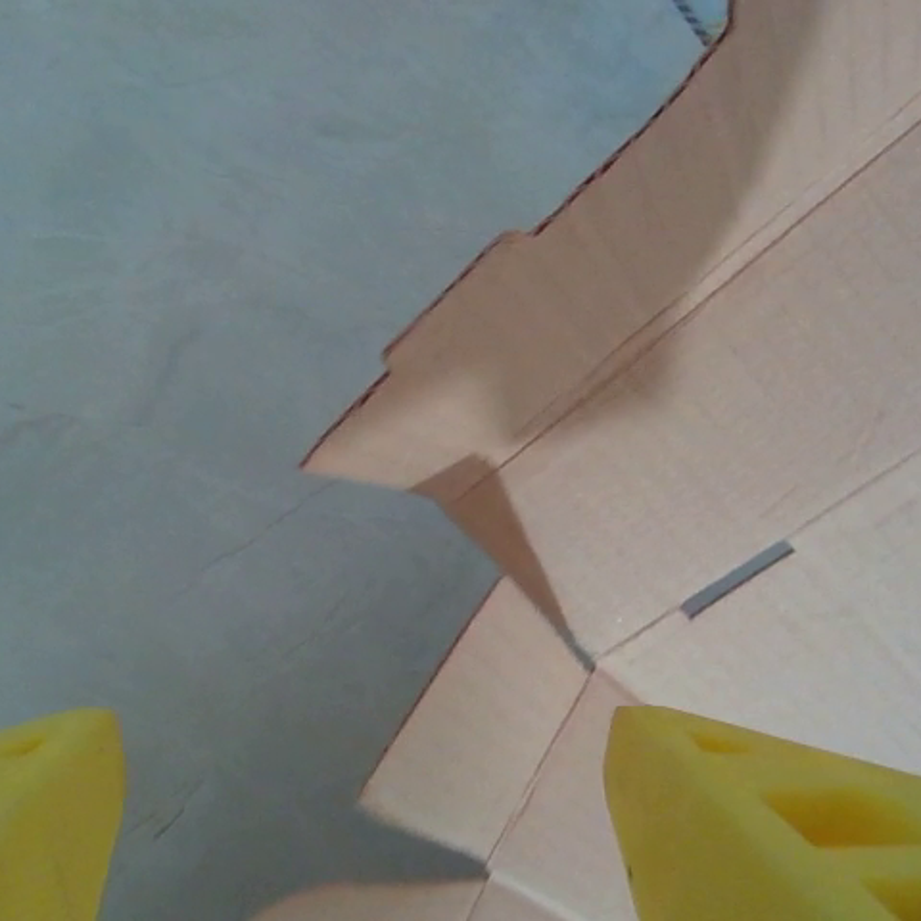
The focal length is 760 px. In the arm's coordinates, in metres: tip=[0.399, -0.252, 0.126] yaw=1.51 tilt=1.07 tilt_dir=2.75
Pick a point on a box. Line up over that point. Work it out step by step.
Box: pixel (689, 398)
Going straight down, the gripper lands at: (135, 816)
Gap right in the picture ≈ 0.034 m
Gap up in the picture ≈ 0.044 m
Picture right, in the arm's axes = (cos(yaw), sin(yaw)) = (cos(1.51), sin(1.51)) = (0.061, 0.998)
Picture up, in the arm's axes = (-sin(yaw), cos(yaw)) = (-0.998, 0.061)
Move = gap right × picture right + gap up × picture up = 0.034 × (0.061, 0.998) + 0.044 × (-0.998, 0.061) = (-0.042, 0.037) m
Target = tip + move = (0.399, -0.252) + (-0.042, 0.037) = (0.357, -0.215) m
Length of the move = √((-0.042)² + 0.037²) = 0.056 m
Lined up before moving (within 0.02 m)? 0.056 ≥ 0.02, so no
